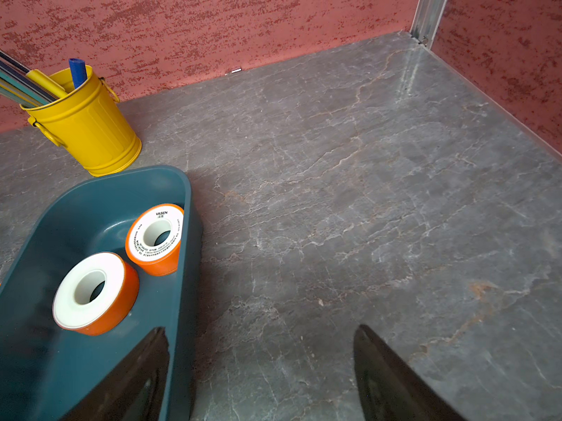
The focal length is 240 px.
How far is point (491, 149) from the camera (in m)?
0.268
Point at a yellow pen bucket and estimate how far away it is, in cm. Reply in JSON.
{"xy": [82, 121], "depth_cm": 30.3}
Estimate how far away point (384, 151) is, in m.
0.295
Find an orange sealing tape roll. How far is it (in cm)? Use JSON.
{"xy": [86, 304], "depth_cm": 21.8}
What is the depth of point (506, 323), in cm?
18.0
